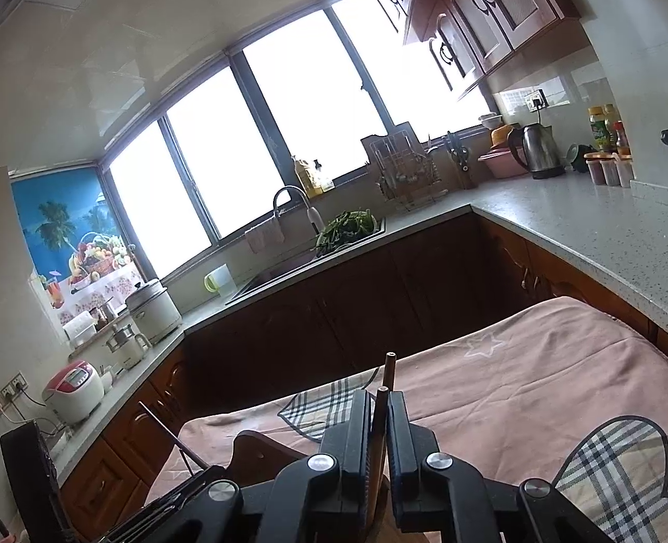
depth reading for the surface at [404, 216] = 1.39 metres
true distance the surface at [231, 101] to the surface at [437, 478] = 2.27 metres
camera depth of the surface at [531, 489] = 0.05 metres
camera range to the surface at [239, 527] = 0.05 metres
